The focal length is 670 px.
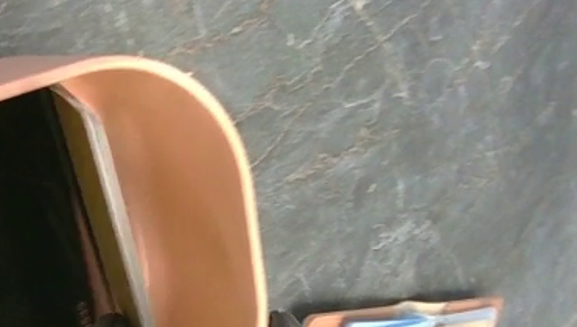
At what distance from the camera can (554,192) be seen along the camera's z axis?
0.40 metres

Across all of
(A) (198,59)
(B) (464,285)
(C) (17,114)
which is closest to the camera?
(C) (17,114)

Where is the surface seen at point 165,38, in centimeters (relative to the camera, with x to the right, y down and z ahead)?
(-3.4, -3.4, 18.5)

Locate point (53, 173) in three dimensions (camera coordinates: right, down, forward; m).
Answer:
(-0.054, 0.002, 0.151)

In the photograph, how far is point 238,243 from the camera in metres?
0.15

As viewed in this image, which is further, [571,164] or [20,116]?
[571,164]

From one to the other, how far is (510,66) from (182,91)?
238 millimetres

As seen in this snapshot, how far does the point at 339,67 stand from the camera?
242 mm

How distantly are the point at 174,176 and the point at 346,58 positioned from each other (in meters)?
0.11

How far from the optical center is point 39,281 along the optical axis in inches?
6.00

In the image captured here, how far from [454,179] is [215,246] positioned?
0.18 m

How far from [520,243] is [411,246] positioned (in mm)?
109

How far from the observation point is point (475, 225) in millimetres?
336

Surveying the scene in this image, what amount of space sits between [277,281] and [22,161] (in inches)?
4.46

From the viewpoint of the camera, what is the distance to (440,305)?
0.31 metres

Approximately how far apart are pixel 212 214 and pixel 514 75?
22.9 cm

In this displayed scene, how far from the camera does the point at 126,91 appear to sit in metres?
0.14

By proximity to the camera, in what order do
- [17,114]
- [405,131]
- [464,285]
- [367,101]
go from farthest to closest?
1. [464,285]
2. [405,131]
3. [367,101]
4. [17,114]

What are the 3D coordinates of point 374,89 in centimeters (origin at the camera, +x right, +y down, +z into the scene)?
(3.0, -2.6, 25.8)

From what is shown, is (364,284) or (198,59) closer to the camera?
(198,59)

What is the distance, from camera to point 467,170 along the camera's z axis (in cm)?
32.2

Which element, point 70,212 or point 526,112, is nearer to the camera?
point 70,212

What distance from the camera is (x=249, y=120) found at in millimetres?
213
